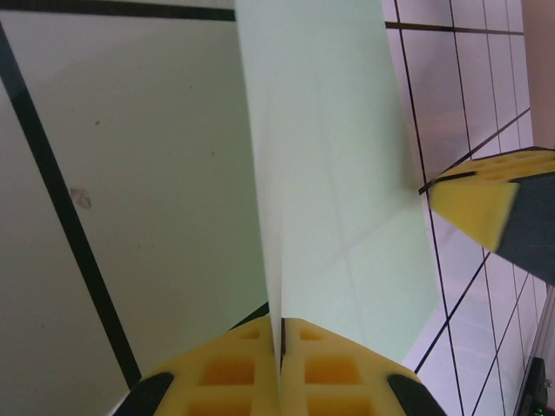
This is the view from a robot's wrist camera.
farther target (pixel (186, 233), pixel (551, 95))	Pixel (551, 95)
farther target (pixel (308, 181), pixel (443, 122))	Pixel (443, 122)
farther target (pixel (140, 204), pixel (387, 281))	Pixel (387, 281)
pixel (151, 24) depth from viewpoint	95 millimetres
